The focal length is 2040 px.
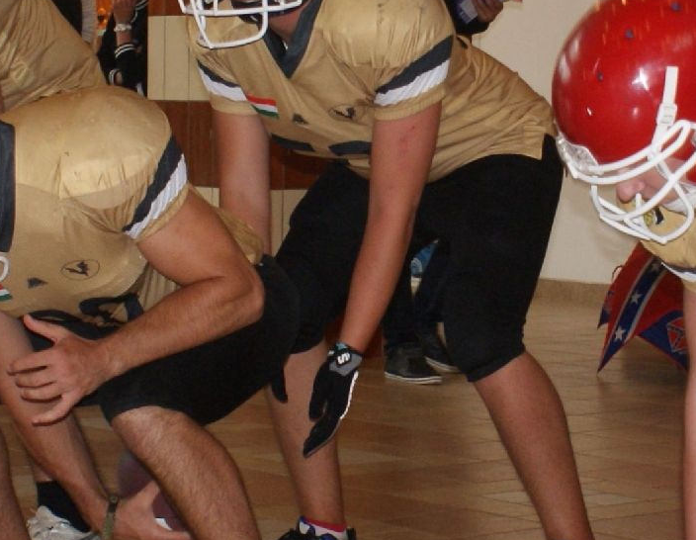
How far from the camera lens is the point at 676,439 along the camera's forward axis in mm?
7222

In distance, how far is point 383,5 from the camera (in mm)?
4337

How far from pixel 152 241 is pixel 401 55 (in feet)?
2.70

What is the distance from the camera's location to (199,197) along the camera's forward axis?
389 cm

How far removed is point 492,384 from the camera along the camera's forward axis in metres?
4.61

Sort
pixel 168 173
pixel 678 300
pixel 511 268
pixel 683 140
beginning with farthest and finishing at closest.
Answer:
pixel 678 300, pixel 511 268, pixel 168 173, pixel 683 140

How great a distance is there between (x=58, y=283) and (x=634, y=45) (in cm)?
140

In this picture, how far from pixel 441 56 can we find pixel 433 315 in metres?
4.90

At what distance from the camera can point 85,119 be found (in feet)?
12.4

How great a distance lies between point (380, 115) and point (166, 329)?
89cm

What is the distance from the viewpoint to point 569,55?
2.99m

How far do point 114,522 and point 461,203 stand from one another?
1.36 metres

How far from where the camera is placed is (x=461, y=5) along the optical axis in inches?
305

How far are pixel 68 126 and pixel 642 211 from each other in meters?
1.26

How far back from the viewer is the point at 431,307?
923 cm

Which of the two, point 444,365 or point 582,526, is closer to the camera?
point 582,526

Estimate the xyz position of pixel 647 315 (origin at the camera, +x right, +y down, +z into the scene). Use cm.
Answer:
(117, 18, 793)

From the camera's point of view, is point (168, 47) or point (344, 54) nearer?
point (344, 54)

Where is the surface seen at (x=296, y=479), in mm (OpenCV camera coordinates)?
(-127, 512, 5010)

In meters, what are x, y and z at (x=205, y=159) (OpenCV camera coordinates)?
(-0.65, -0.50, 9.38)

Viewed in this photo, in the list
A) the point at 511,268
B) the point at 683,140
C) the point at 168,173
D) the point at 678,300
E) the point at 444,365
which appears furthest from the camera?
the point at 444,365

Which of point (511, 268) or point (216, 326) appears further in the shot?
point (511, 268)

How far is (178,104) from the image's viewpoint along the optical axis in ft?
31.0
